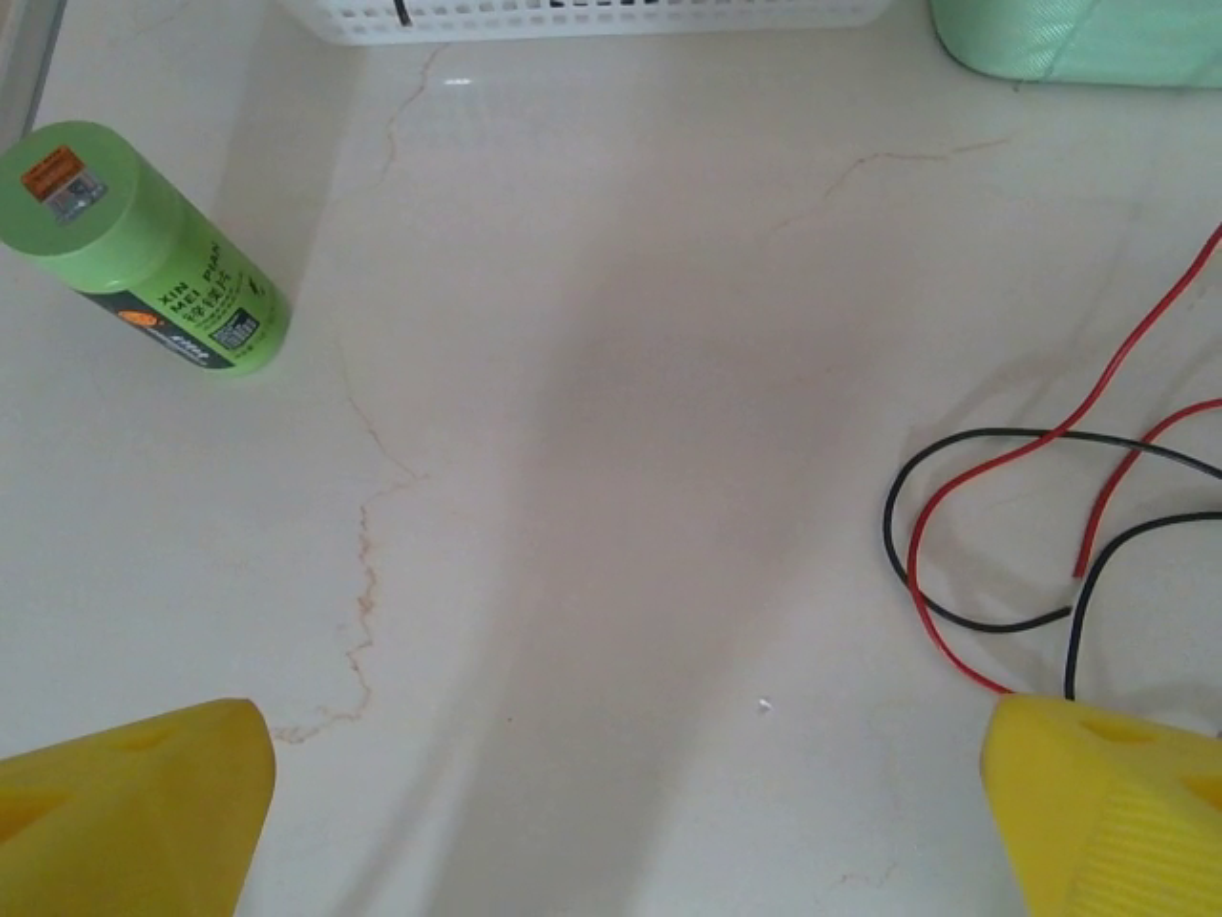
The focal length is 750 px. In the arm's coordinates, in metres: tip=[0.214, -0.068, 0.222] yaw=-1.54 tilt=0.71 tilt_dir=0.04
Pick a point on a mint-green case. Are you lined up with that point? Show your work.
Mint-green case: at (1131, 42)
Going straight down, the gripper lands at: (626, 685)
Error right in the image ~ 0.220 m
Error up in the image ~ 0.263 m
Image right, in the arm's axes = (cos(yaw), sin(yaw)) = (cos(-1.54), sin(-1.54)) = (0.031, -1.000)
Image up, in the arm's axes = (-sin(yaw), cos(yaw)) = (1.000, 0.031)
Move = error right * image right + error up * image up = 0.220 * (0.031, -1.000) + 0.263 * (1.000, 0.031) = (0.270, -0.212) m
New position = tip + move = (0.214, -0.068) + (0.270, -0.212) = (0.484, -0.280) m
Distance to move = sqrt(0.270**2 + (-0.212)**2) = 0.343 m
Lined up (within 0.02 m)? 0.343 >= 0.02, so no
